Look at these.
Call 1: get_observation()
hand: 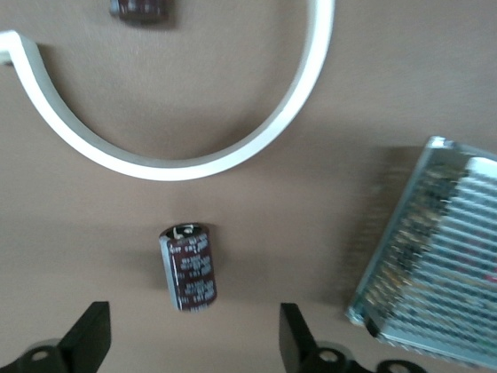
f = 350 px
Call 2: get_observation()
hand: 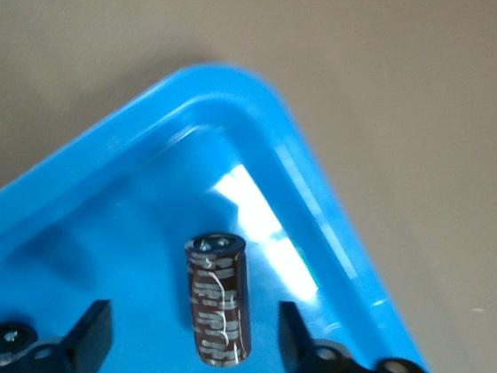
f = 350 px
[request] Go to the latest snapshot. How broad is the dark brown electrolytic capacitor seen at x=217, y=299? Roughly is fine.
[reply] 3 centimetres.
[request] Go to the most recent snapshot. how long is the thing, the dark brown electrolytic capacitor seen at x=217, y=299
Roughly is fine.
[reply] 6 centimetres.
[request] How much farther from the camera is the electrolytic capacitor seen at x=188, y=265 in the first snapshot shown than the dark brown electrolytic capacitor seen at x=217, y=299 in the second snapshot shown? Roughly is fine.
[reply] 5 centimetres.
